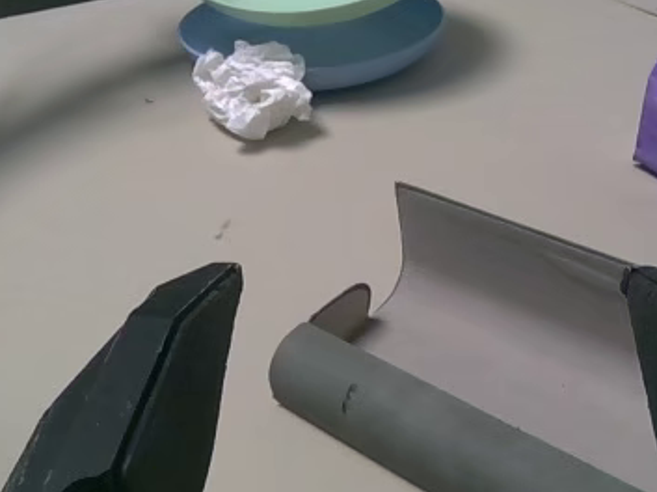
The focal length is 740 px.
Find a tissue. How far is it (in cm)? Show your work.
Position in the image: (255, 92)
Opposite edges: (207, 106), (305, 65)
Span in the image = √((305 − 207)² + (106 − 65)²) = 106 px
Real span ≈ 6.4 cm
Depth = focal length × real span ÷ span in the image = 740 × 6.4 ÷ 106 = 44.7 cm
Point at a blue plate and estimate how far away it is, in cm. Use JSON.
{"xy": [367, 49], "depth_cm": 49.7}
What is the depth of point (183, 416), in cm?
9.7
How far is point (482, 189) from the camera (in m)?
0.378
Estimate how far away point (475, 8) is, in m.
0.601
